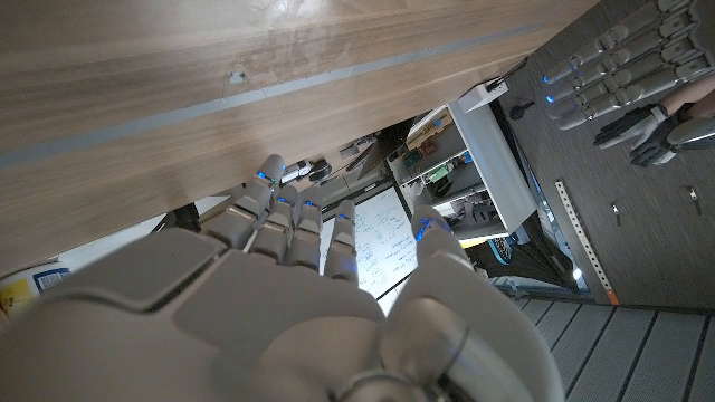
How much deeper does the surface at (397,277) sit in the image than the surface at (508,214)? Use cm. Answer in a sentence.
With the surface at (508,214) set to zero depth, the surface at (397,277) sits at 44.2 centimetres.

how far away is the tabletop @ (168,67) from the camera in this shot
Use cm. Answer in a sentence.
The tabletop @ (168,67) has a depth from the camera of 17.9 centimetres.

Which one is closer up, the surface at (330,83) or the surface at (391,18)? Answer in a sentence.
Of the surface at (330,83) and the surface at (391,18), nearest the camera position is the surface at (391,18).

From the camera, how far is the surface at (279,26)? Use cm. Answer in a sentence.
The photo places the surface at (279,26) at a depth of 19.5 centimetres.

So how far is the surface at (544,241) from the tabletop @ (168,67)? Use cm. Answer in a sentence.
From the surface at (544,241) to the tabletop @ (168,67) it is 222.0 centimetres.

